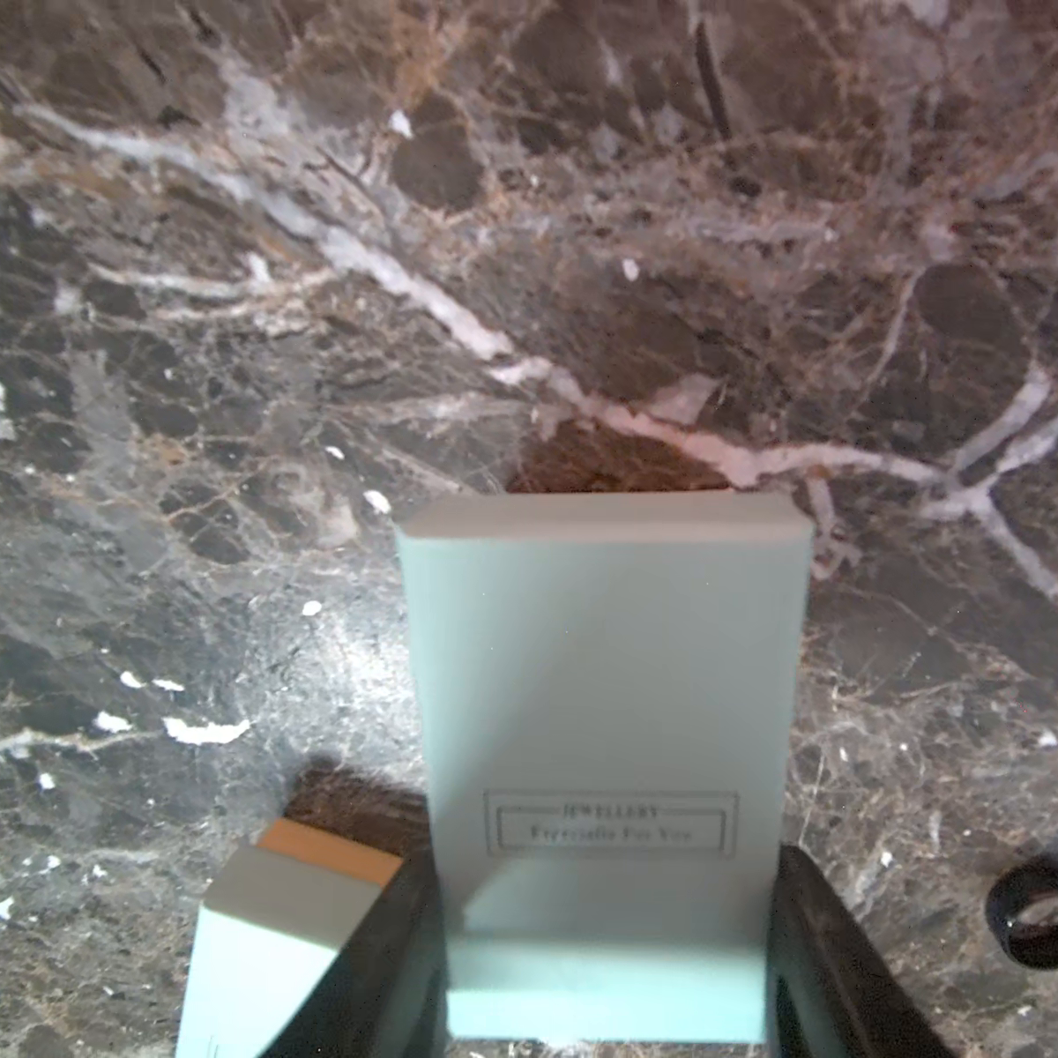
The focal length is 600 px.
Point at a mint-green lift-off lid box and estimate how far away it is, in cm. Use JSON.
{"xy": [608, 619], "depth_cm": 7.5}
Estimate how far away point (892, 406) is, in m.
0.115
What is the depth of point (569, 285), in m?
0.111
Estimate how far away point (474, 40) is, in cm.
10.1
